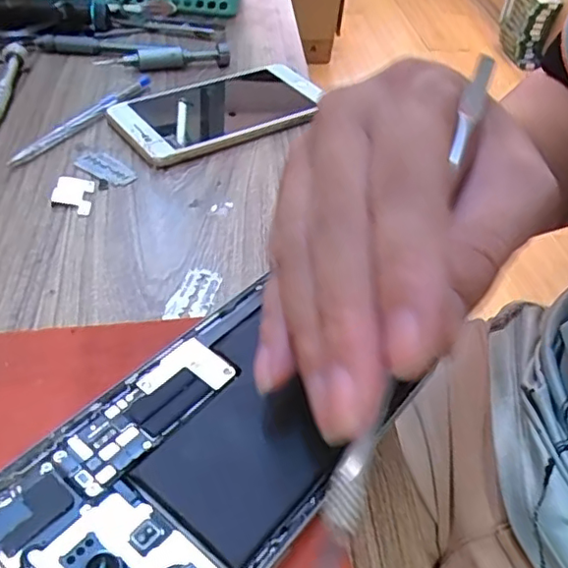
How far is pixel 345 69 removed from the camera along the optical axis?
228.5 centimetres

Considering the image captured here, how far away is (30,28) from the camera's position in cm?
49.8

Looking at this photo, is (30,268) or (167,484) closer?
(167,484)

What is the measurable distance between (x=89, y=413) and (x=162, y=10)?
0.453 meters

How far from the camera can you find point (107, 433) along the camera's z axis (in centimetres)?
18.7

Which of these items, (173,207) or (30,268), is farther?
(173,207)

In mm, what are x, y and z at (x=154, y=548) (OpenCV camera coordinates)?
(-36, 73, 162)

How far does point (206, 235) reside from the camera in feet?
1.087

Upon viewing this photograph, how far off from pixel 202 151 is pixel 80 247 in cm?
11.2

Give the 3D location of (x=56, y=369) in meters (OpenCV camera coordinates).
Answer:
(-0.082, 0.030, 0.211)

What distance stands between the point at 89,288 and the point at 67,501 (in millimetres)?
144

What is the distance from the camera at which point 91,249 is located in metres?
0.316

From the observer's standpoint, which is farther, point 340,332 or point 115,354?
point 115,354

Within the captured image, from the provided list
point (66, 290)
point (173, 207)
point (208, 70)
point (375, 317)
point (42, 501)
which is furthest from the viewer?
point (208, 70)

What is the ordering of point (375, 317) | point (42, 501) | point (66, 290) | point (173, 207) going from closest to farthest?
point (375, 317), point (42, 501), point (66, 290), point (173, 207)

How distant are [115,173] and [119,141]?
3.7cm

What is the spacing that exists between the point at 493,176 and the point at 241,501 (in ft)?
0.407

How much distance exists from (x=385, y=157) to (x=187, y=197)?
203mm

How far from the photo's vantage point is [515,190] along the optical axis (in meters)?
0.177

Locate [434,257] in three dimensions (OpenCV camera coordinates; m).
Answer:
(0.037, -0.006, 0.144)

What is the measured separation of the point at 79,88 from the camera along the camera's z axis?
0.442 m

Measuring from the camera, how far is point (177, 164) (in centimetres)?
37.4

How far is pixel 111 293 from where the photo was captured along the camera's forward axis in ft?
0.967
